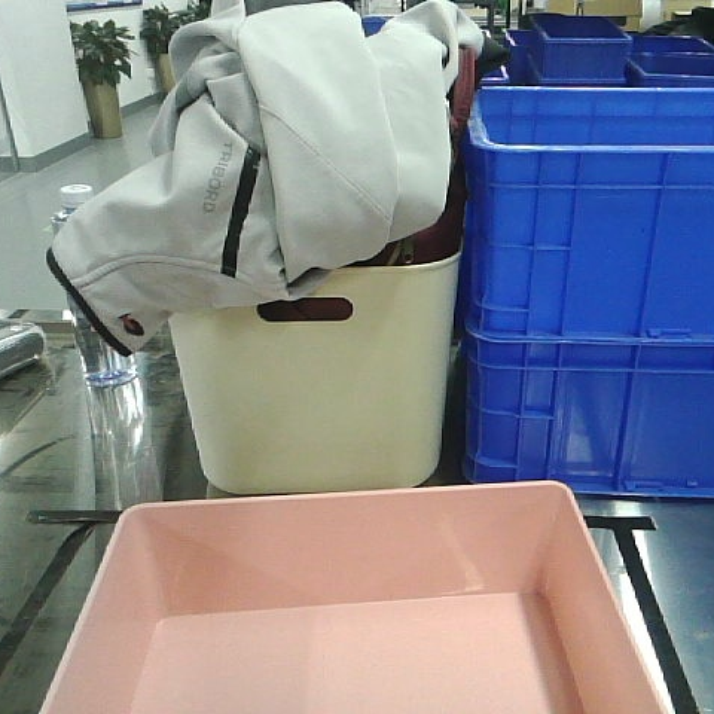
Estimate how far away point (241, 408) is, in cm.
63.1
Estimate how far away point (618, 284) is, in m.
0.60
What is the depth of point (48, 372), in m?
0.91
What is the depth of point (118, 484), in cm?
71.5
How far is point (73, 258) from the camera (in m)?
0.49
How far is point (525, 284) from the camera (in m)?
0.60
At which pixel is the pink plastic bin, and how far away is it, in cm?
(500, 592), 57.4 cm
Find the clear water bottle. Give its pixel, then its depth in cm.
(107, 365), 86.5 cm
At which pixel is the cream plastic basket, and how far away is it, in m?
(341, 383), 0.627 m
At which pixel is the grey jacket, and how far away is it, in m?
(289, 145), 0.459 m
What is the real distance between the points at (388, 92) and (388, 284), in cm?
14.4
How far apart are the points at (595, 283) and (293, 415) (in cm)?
28.0
